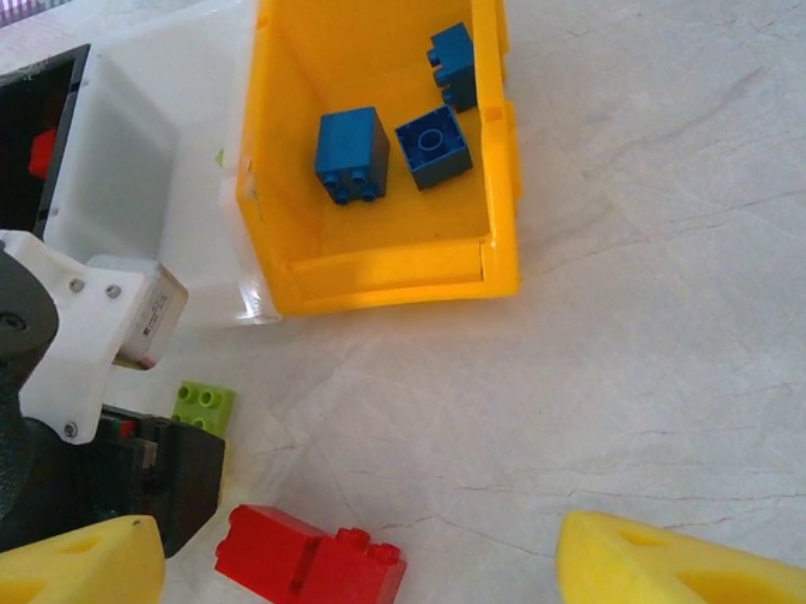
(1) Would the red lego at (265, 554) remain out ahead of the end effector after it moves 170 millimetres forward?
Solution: No.
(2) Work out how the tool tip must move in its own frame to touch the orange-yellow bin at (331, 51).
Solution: 1.3 centimetres left / 7.9 centimetres up / 29.8 centimetres forward.
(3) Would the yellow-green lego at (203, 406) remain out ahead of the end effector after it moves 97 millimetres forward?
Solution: Yes.
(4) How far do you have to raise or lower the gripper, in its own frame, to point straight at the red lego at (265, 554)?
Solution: 12.4 centimetres down.
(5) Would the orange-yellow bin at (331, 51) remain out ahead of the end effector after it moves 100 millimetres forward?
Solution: Yes.
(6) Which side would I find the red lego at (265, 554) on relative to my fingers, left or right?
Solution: Left.
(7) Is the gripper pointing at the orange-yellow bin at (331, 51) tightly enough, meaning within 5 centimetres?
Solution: No.
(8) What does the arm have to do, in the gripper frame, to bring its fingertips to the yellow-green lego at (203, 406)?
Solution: 8.2 centimetres left / 9.8 centimetres down / 18.8 centimetres forward.
